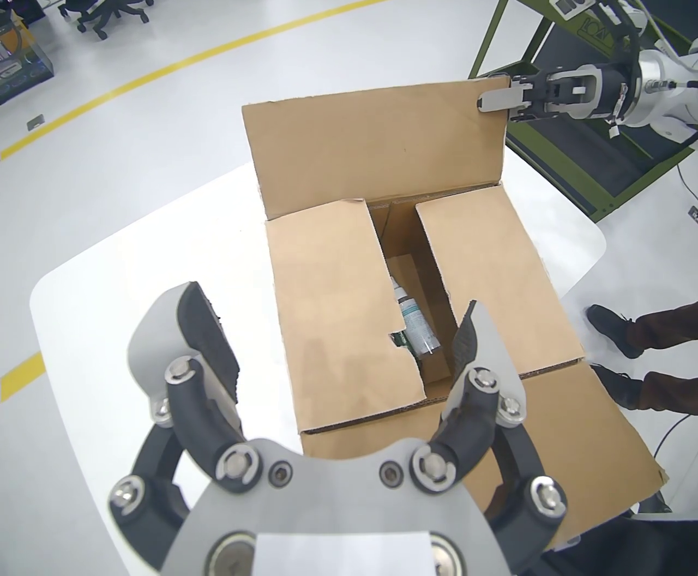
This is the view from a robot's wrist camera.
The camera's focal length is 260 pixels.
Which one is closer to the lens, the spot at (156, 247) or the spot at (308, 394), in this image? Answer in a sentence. The spot at (308, 394) sits closer.
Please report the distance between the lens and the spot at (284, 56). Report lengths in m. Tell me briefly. About 1.69m from the camera.
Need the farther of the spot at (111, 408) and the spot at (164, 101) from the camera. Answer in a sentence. The spot at (164, 101) lies farther out.
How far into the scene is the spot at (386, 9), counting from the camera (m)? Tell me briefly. Maybe 1.99m.
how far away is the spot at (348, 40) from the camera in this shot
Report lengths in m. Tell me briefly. 1.79m.
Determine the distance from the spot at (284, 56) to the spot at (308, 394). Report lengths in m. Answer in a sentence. They're about 2.26m apart.
